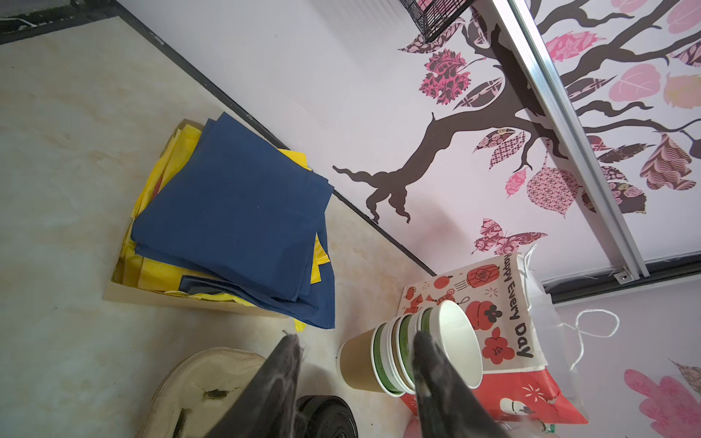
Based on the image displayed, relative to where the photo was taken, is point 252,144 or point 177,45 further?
point 177,45

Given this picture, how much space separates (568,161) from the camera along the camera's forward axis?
49.6 cm

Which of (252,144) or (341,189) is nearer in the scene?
(252,144)

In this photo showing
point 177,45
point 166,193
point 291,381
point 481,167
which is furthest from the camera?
point 481,167

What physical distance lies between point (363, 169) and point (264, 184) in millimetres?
261

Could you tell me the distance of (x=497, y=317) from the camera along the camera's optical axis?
38.1 cm

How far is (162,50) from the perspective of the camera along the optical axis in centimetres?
41.5

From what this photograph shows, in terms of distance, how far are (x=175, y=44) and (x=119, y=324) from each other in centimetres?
43.2

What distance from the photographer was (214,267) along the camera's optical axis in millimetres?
280

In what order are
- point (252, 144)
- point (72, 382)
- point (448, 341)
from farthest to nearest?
point (252, 144)
point (448, 341)
point (72, 382)

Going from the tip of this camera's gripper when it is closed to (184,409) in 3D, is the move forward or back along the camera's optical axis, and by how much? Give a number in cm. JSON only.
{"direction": "forward", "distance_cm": 12.7}

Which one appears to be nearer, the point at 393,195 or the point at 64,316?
the point at 64,316

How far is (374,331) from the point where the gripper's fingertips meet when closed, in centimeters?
28.0

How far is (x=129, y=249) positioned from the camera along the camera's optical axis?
0.245 m

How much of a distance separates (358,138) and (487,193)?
0.330 m

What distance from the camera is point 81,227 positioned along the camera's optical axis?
25.0 centimetres

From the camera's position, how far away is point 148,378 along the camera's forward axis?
0.239m

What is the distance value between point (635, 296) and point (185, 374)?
3.236ft

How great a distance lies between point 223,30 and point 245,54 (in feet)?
0.144

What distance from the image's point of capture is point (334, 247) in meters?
0.494

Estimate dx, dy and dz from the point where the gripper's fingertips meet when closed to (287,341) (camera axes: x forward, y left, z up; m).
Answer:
(-0.009, 0.022, 0.007)

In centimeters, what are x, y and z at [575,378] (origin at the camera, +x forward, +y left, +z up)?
(35.5, -31.9, -23.1)

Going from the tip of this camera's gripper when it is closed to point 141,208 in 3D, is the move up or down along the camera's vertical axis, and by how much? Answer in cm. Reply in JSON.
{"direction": "up", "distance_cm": 5.1}

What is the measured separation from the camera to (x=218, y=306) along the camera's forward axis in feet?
0.904

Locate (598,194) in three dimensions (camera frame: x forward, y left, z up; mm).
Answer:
(493, -492, 26)

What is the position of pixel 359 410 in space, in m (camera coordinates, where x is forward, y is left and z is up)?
(0.385, -0.008, -0.296)

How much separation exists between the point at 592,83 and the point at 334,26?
429 mm
